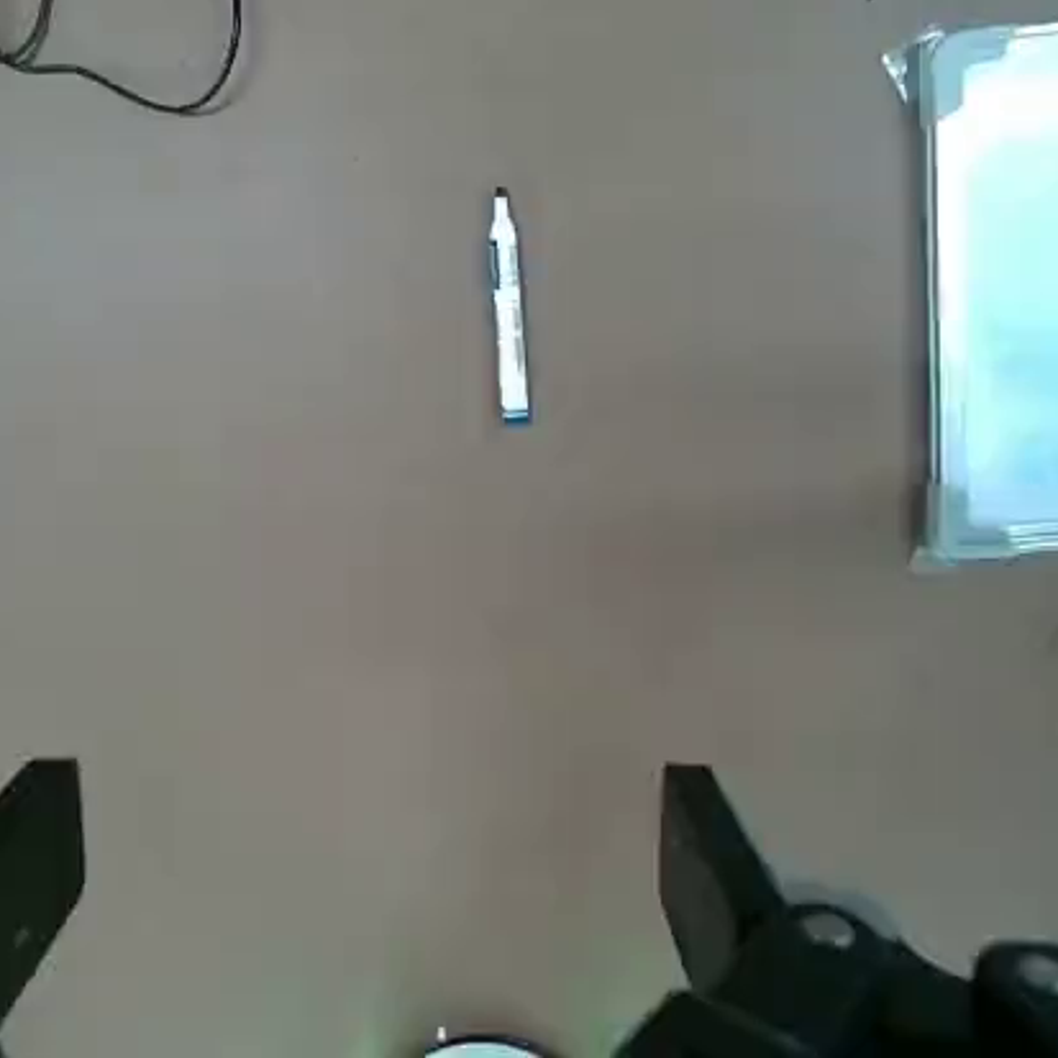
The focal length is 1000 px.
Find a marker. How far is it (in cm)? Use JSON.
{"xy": [503, 236], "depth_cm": 57.3}
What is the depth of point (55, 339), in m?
0.605
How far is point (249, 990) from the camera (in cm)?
66.5
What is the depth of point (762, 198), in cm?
56.5
